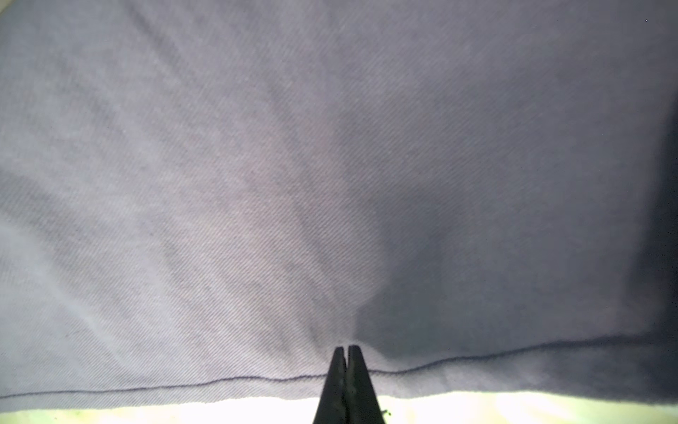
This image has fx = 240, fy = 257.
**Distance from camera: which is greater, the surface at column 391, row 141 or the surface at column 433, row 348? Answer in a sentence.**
The surface at column 433, row 348 sits farther back.

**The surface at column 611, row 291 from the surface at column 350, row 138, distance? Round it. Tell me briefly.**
Estimated: 11 centimetres.

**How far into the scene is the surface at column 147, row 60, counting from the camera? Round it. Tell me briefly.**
Looks like 9 centimetres.

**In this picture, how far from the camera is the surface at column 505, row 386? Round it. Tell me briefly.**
Somewhere near 10 centimetres.

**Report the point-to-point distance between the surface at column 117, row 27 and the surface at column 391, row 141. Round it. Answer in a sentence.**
I'd say 10 centimetres.

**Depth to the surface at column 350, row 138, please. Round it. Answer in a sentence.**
It's 8 centimetres away.

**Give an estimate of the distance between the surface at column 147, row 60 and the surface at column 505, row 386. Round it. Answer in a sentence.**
I'd say 19 centimetres.

